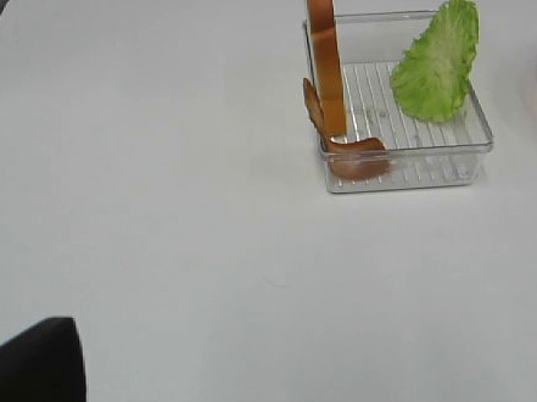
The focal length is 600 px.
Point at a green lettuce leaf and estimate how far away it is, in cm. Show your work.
Location: (434, 71)
Endpoints: (410, 115), (477, 11)
Span in pixels = √((477 − 410)² + (115 − 11)²) = 124 px
Physical span ≈ 10.2 cm
Depth = focal length × physical span / span in pixels = 600 × 10.2 / 124 = 49.4 cm
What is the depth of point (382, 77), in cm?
58.5
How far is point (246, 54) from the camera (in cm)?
60.5
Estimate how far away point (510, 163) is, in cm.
50.7
